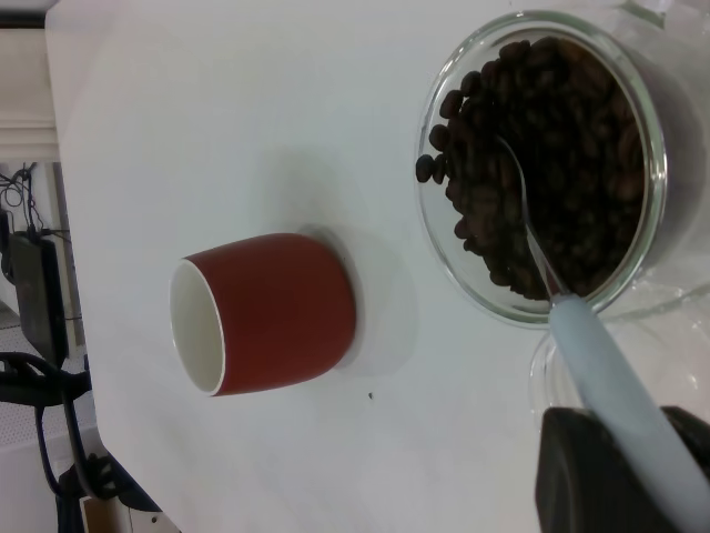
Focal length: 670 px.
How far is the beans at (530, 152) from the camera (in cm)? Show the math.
True size: about 7.5 cm
Edge pixels: (470, 72), (617, 266)
Size in pixels = sqrt((617 - 470)^2 + (266 - 72)^2) = 243 px
Distance from the camera = focal length * true size / size in pixels = 670 * 7.5 / 243 = 20.7 cm
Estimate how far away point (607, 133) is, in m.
0.18
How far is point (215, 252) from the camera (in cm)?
38.7
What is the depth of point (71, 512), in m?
3.08
